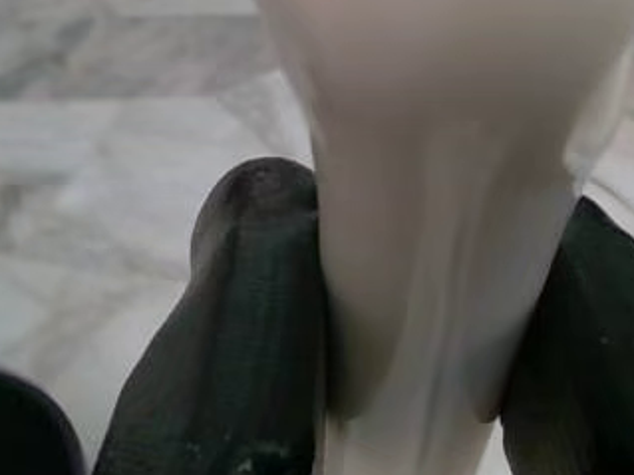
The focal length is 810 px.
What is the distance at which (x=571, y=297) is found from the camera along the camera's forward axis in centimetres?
6.9

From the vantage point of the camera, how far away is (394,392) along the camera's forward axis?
3.13 inches

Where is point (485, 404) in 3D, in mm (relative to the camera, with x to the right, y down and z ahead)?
(17, 17, 84)

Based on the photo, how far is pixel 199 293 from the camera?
7.0 cm

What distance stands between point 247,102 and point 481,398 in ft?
4.440

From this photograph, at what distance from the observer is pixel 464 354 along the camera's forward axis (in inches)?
2.92

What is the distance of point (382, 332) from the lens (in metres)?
0.073

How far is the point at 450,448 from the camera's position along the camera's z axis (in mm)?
90

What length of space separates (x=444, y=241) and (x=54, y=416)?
64.1cm

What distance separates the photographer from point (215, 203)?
0.298ft

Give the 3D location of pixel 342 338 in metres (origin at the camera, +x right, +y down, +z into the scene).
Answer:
(0.003, 0.009, 0.078)

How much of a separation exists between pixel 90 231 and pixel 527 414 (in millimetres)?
1157

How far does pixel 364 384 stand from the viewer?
0.080 m

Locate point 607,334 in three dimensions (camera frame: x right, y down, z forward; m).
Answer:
(0.023, 0.008, 0.064)

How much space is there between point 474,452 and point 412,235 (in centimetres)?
4.1

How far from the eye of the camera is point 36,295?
110.0 centimetres
